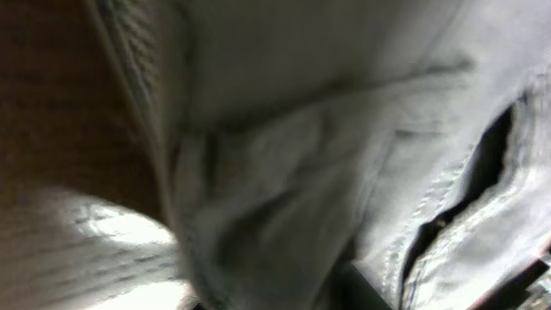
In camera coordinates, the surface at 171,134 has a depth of 67 millimeters.
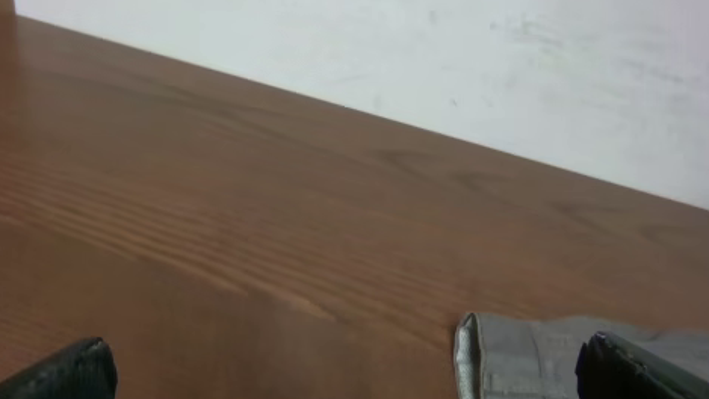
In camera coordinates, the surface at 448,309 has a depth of 354 millimeters.
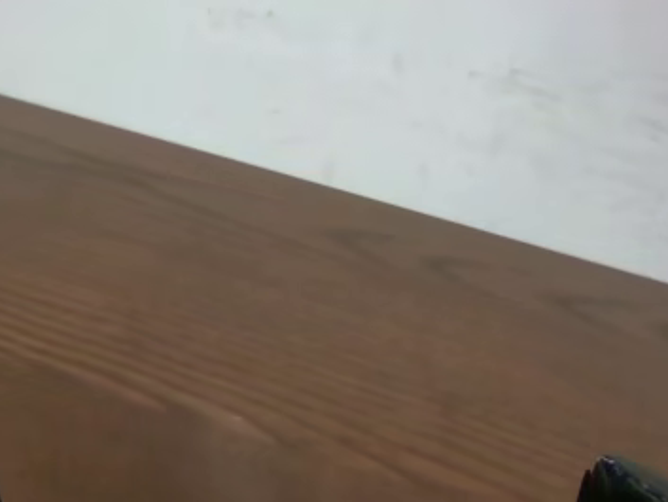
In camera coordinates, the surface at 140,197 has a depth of 494 millimeters.
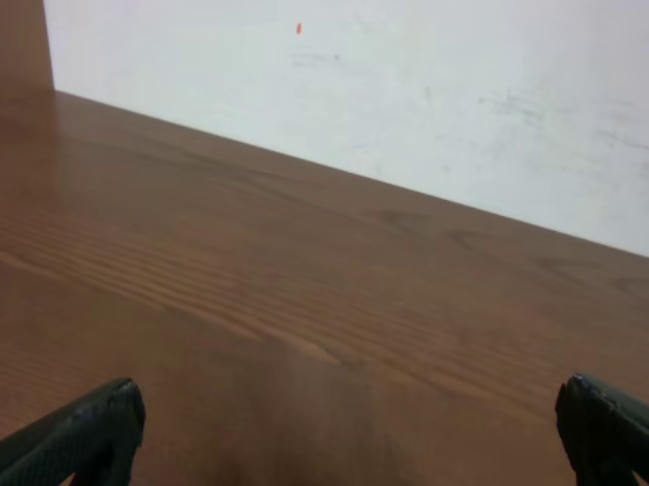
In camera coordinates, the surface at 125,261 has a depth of 365 millimeters.
